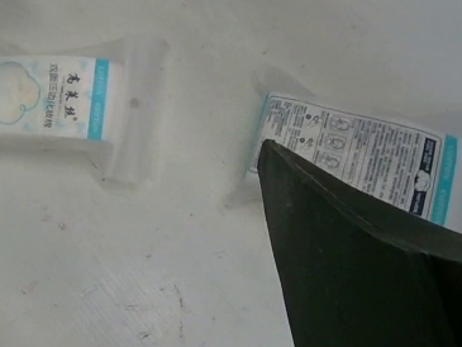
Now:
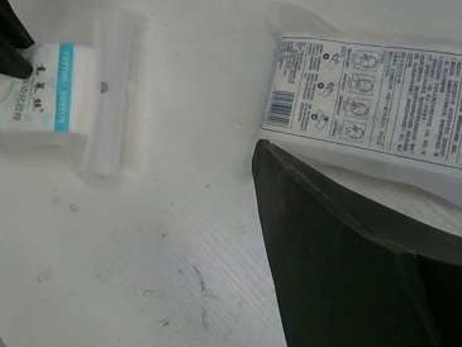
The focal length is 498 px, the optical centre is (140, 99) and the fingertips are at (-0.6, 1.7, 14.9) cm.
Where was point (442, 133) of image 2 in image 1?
[394, 188]
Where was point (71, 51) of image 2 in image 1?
[106, 66]
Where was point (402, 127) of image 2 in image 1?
[364, 181]
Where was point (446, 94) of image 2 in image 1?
[399, 157]
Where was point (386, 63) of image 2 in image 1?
[356, 128]
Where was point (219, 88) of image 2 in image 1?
[209, 130]
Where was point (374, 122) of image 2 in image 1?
[342, 174]
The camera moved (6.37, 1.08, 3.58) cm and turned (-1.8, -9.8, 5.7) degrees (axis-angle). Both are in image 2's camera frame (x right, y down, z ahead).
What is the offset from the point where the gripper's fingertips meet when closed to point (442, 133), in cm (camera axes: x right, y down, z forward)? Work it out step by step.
Match in image 1: (394, 188)
Lens distortion: small
Corrected for the turn = (394, 188) rotated by (1.8, 9.8, -5.7) degrees = (519, 148)
Shift in x = 519 - 442 = 77 px
Pixels from centre = 519 - 140 = 379 px
Depth = (focal length * move right - pixels from centre * move ahead) / shift = (498 * 6.37 - 379 * 3.58) / 77 = (3172.26 - 1356.82) / 77 = 1815.44 / 77 = 23.6 cm
Right of the camera = (x - centre x) * depth / focal length = (442 - 140) * 23.6 / 498 = 14.3 cm
Down from the camera = (y - centre y) * depth / focal length = (133 - 99) * 23.6 / 498 = 1.6 cm
Offset = (right, down, depth) - fingertips = (14.3, 1.6, 23.6) - (-0.6, 1.7, 14.9) = (14.9, -0.1, 8.7) cm
Between the fingers? no
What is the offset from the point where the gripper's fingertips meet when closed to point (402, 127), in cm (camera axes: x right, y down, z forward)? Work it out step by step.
Match in image 1: (364, 181)
Lens distortion: small
Corrected for the turn = (364, 181) rotated by (1.8, 9.8, -5.7) degrees = (482, 143)
Shift in x = 482 - 402 = 80 px
Pixels from centre = 482 - 140 = 342 px
Depth = (focal length * move right - pixels from centre * move ahead) / shift = (498 * 6.37 - 342 * 3.58) / 80 = (3172.26 - 1224.36) / 80 = 1947.9 / 80 = 24.3 cm
Right of the camera ≈ 12.9 cm
Down from the camera ≈ 1.4 cm
Offset = (right, down, depth) - fingertips = (12.9, 1.4, 24.3) - (-0.6, 1.7, 14.9) = (13.5, -0.3, 9.4) cm
Between the fingers? no
